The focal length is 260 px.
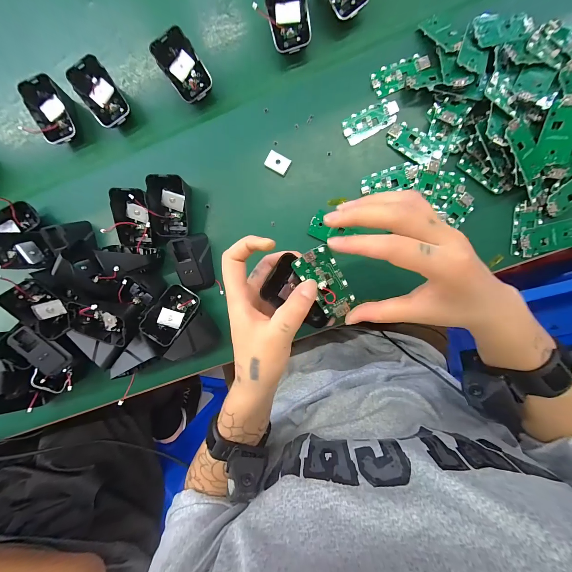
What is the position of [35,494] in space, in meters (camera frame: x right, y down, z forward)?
(-0.411, 0.342, 0.422)

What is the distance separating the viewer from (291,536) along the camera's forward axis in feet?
0.60

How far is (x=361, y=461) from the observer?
22.4 cm

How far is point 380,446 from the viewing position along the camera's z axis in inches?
9.03

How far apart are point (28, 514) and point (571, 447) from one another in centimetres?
70.6

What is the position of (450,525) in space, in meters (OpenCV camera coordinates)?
(0.108, 0.157, 0.169)

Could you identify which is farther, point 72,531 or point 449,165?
point 72,531

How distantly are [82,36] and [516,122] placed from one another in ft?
2.39

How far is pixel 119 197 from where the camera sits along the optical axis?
11.93 inches

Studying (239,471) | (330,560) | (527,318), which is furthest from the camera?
(239,471)

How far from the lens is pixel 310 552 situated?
17.1 cm

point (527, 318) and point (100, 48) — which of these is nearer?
point (527, 318)

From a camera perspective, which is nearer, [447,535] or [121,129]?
[447,535]

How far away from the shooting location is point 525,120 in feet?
0.88

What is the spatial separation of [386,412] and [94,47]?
0.81 m

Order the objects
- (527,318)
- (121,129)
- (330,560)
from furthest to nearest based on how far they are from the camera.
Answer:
(121,129) > (527,318) > (330,560)

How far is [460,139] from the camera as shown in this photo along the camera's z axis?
0.971ft

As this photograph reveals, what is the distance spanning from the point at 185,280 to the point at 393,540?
30.2 cm

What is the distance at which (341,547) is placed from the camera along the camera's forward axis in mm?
171

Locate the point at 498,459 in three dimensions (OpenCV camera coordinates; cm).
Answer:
(17.4, 14.2, 21.1)

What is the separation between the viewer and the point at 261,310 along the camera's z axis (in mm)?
219

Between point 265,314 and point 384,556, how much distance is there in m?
0.17

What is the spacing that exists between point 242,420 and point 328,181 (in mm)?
282
